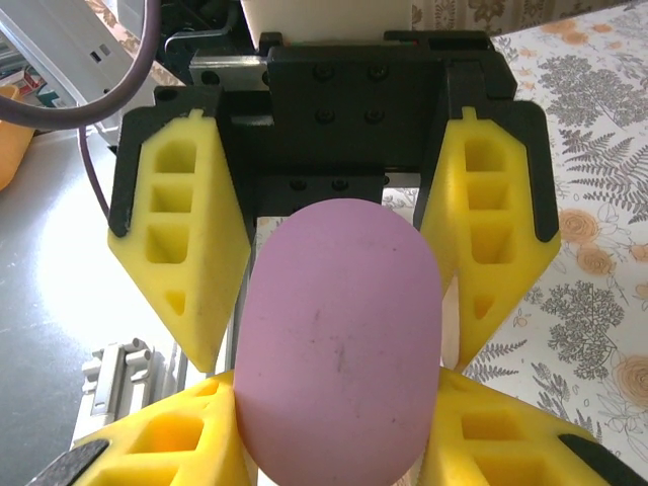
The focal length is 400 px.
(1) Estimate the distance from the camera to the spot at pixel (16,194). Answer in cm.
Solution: 61.8 cm
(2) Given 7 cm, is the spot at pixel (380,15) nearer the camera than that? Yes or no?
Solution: No
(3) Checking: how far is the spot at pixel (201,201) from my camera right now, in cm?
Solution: 9.8 cm
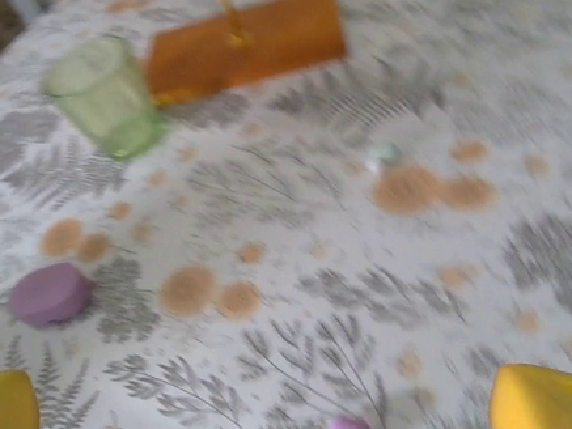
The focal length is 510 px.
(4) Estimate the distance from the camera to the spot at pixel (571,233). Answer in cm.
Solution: 32.0 cm
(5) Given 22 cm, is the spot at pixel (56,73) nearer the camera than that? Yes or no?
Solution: No
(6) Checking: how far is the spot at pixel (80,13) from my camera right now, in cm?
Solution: 72.3 cm
